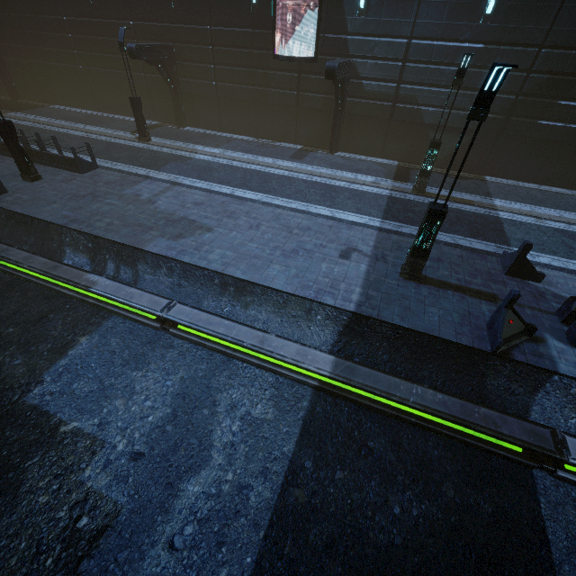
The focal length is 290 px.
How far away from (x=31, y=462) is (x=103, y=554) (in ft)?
8.42

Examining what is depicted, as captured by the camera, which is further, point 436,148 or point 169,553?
point 436,148

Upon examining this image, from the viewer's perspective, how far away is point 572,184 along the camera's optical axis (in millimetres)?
16328

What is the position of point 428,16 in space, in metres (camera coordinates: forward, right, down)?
(14.38, 7.03, -13.55)

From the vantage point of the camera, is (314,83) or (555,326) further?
(314,83)

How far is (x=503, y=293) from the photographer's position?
9.19 m

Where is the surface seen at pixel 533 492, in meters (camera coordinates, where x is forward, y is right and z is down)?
(6.06, 5.16, 4.31)

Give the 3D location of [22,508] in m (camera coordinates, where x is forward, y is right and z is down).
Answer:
(5.45, -5.01, 4.16)

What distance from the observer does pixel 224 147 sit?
19109 millimetres

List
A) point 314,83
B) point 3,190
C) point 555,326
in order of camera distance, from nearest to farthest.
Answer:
point 555,326 → point 3,190 → point 314,83

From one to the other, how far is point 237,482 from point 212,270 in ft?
19.4

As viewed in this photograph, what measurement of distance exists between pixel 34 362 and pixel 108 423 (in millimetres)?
3089

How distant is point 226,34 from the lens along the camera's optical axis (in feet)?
58.3

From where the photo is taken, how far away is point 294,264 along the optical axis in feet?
32.2

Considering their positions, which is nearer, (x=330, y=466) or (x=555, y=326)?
(x=330, y=466)

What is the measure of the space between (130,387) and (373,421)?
613 cm

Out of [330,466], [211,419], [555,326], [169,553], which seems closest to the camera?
[169,553]

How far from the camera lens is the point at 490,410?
660cm

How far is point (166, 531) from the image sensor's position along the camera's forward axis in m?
5.30

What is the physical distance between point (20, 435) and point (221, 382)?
443 centimetres

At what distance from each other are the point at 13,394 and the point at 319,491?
7.63m

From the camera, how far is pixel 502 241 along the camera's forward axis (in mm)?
11656

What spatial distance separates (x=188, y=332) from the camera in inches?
335
